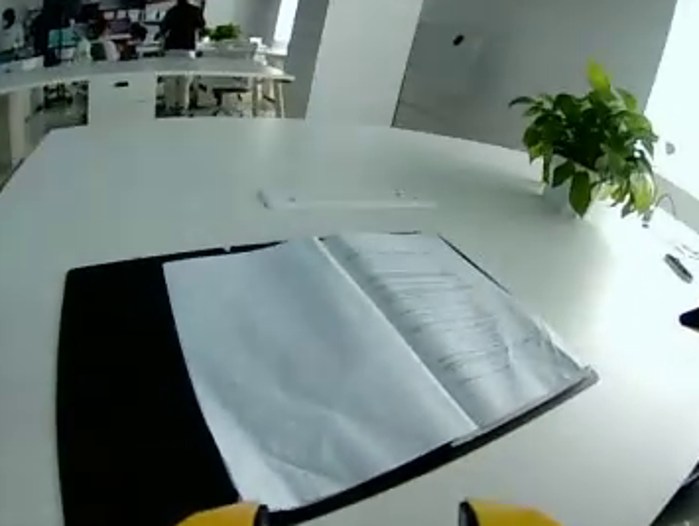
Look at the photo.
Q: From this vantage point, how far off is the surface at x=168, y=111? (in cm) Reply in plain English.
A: Seen from the camera, the surface at x=168, y=111 lies at a depth of 404.2 cm.
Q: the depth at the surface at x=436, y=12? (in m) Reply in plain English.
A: The z-distance from the camera to the surface at x=436, y=12 is 3.297 m.
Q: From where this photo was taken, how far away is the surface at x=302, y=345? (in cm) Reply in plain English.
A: In camera coordinates, the surface at x=302, y=345 has a depth of 34.2 cm.
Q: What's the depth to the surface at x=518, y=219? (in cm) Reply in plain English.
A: From the lens, the surface at x=518, y=219 is about 76.7 cm away.
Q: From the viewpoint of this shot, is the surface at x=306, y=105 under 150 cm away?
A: No
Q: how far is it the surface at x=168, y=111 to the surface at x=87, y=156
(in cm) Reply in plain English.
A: The real-world distance between the surface at x=168, y=111 and the surface at x=87, y=156 is approximately 394.9 cm.
